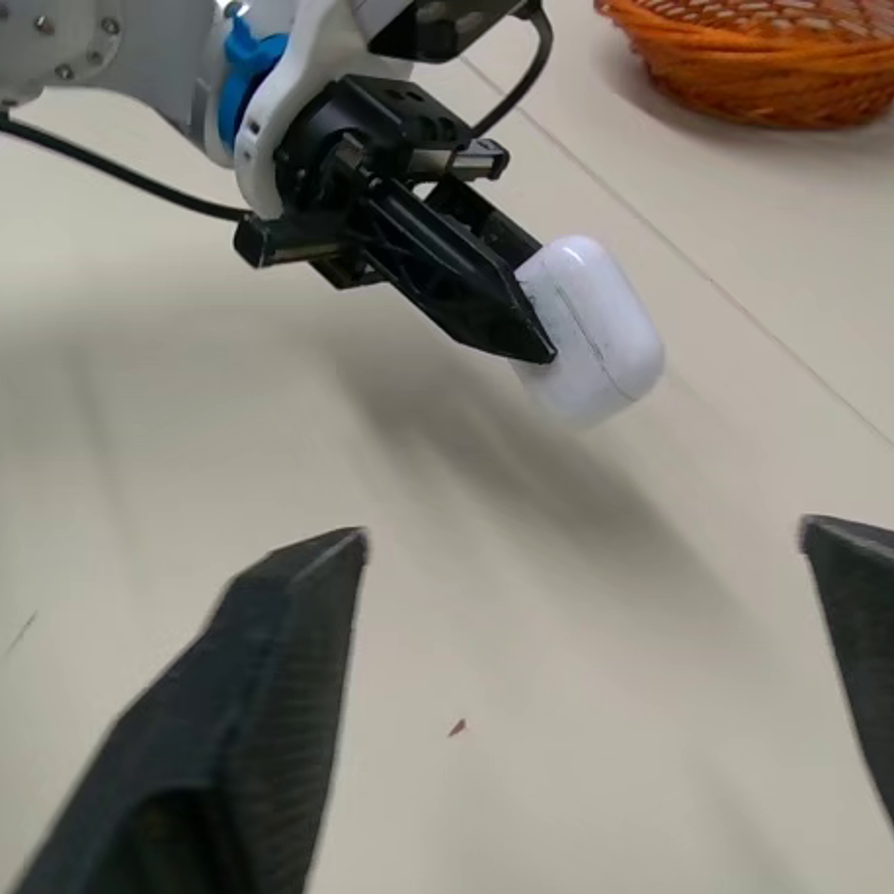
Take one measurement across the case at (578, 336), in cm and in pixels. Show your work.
True size ≈ 5.4 cm
Endpoints: (533, 256), (620, 411)
Apparent size = √((620 - 533)² + (411 - 256)²) = 178 px
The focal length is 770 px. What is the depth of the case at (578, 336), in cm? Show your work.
Distance = focal length × true size / apparent size = 770 × 5.4 / 178 = 23.4 cm
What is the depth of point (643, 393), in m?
0.232
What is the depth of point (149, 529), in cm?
28.4
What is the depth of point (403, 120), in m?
0.237
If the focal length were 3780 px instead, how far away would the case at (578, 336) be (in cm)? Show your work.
Distance = focal length × true size / apparent size = 3780 × 5.4 / 178 = 114.7 cm
